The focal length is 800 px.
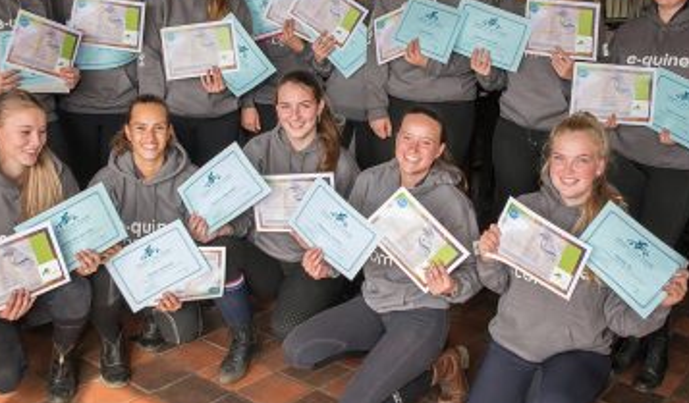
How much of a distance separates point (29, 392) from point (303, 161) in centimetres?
131

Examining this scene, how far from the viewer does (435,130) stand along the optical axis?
2.81m

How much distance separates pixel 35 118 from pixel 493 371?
1799 millimetres

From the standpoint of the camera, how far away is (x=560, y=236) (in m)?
2.44

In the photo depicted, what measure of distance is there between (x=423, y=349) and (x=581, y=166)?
2.79ft

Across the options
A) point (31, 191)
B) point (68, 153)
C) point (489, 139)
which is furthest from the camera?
point (489, 139)

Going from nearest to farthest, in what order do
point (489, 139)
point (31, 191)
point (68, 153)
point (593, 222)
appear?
1. point (593, 222)
2. point (31, 191)
3. point (68, 153)
4. point (489, 139)

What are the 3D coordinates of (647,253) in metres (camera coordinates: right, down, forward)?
(0.93, 0.16, 2.38)

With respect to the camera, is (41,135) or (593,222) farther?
(41,135)

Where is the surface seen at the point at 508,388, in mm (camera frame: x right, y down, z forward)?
(534, 608, 2584)

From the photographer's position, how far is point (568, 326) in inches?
103

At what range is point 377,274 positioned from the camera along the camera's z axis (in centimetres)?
304

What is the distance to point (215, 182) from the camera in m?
3.06

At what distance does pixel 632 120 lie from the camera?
9.21 feet

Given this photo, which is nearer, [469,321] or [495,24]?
[495,24]

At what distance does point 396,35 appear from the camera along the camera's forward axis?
10.4 feet

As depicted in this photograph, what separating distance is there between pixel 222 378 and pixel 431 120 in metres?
1.25

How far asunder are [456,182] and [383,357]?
2.22 feet

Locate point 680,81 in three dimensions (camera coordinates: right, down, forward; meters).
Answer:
(1.19, -0.42, 2.71)

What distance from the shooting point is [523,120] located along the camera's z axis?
3.10 m

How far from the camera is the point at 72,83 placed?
329 cm

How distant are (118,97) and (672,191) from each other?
7.50 feet

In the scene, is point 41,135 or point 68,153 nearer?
point 41,135
